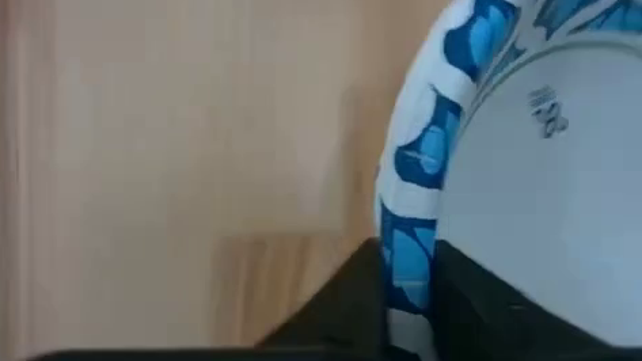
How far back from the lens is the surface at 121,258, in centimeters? About 13.2 centimeters
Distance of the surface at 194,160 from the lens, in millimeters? About 137 millimeters
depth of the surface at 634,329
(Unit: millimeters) About 130 millimeters
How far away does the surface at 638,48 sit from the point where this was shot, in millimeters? About 126 millimeters
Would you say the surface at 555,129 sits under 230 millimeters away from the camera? Yes
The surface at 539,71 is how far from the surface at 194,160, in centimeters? About 10.6 centimeters
